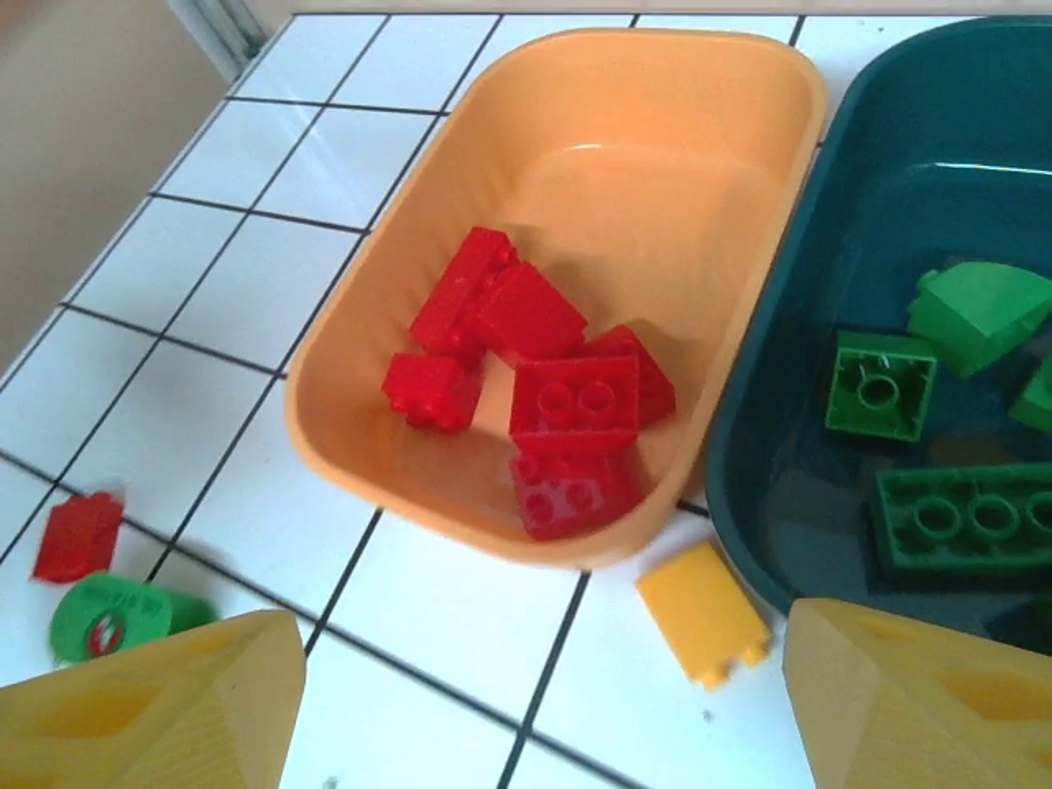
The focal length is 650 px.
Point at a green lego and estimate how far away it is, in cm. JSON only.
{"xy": [885, 373], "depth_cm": 23.4}
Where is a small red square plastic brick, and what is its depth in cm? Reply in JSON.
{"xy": [433, 390], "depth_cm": 27.5}
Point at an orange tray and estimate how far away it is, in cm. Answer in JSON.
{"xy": [636, 156], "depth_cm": 34.1}
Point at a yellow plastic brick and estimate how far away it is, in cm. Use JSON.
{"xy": [714, 628], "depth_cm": 22.0}
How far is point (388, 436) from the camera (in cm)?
29.8
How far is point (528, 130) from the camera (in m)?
0.337
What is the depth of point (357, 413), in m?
0.283
